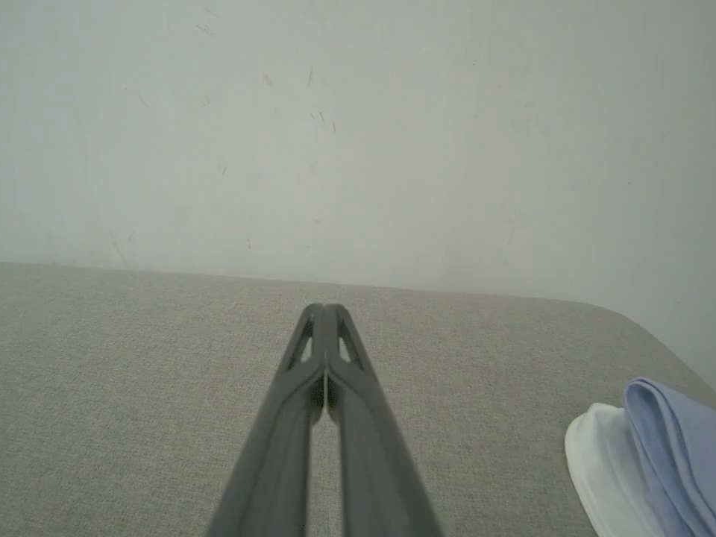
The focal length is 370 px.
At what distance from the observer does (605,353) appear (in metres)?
0.387

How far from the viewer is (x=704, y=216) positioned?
57.9 cm

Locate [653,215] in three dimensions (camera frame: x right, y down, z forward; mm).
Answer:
(451, -80, 583)

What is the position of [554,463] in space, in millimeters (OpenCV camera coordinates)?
(137, 136, 263)

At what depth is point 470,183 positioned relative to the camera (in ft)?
1.886

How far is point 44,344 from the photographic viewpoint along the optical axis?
33.0 cm

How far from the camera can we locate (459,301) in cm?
45.0

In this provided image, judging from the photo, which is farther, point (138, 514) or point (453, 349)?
point (453, 349)

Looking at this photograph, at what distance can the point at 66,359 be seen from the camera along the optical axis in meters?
0.312

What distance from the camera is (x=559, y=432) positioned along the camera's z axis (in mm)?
288

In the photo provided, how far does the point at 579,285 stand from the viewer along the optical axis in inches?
25.44

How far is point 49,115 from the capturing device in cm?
54.8

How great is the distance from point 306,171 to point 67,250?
1.701 feet

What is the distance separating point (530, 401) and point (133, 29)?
67.1 centimetres

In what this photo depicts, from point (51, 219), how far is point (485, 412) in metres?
0.795

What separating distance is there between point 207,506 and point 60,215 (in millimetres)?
677

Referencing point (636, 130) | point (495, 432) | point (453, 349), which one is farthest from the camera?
point (636, 130)

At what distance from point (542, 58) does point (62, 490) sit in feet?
2.170

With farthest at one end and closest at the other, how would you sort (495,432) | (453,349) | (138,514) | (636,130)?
1. (636,130)
2. (453,349)
3. (495,432)
4. (138,514)

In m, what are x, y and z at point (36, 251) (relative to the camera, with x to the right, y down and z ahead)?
(-0.657, -0.034, 0.684)

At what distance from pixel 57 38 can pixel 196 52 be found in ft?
0.724

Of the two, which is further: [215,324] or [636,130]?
[636,130]

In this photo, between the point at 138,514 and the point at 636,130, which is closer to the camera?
the point at 138,514
